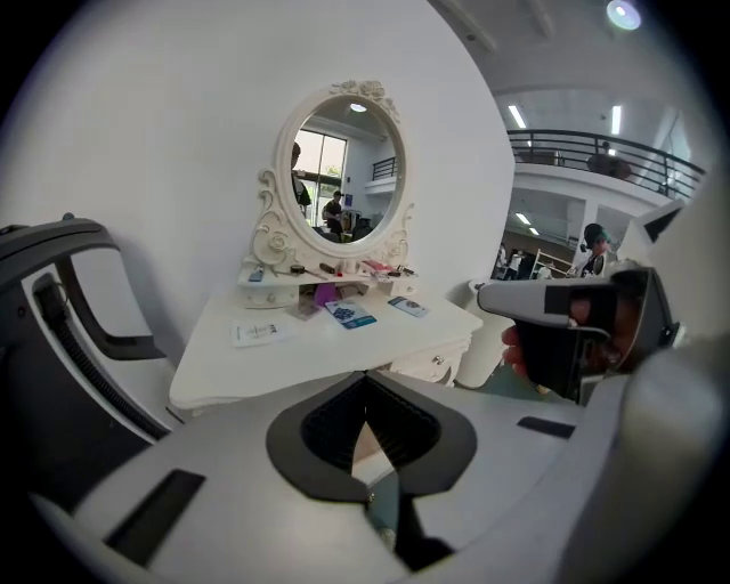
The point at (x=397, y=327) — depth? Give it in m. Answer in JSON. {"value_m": 0.516}
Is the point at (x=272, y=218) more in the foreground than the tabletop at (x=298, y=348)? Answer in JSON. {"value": false}
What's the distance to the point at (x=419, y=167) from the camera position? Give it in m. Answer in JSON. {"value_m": 0.664}
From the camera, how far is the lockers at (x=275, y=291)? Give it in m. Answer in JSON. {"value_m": null}
